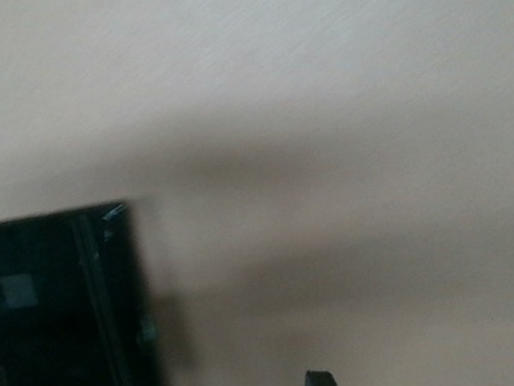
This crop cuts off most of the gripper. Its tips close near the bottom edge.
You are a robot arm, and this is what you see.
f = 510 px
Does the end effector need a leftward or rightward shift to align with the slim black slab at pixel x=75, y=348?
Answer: left
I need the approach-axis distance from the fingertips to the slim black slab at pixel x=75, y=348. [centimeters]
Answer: 4.6
